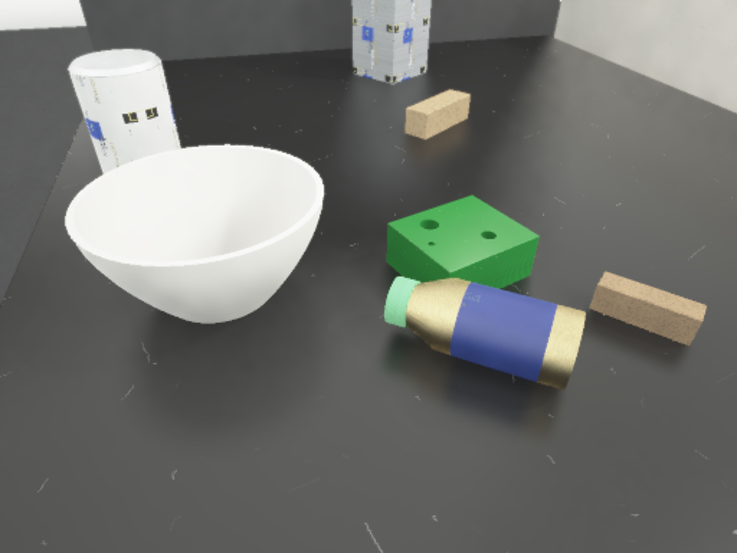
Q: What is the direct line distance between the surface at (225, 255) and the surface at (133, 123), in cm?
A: 24.5
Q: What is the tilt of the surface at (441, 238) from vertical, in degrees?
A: 89
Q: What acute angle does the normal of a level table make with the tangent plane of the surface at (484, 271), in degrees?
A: 0
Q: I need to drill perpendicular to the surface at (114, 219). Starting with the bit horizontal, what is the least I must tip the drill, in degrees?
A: 24
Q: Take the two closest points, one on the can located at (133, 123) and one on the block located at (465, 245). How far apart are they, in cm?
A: 23.7
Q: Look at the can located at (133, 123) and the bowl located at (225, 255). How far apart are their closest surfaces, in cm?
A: 9.5
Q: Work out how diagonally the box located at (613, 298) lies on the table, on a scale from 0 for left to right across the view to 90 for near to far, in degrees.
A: 35
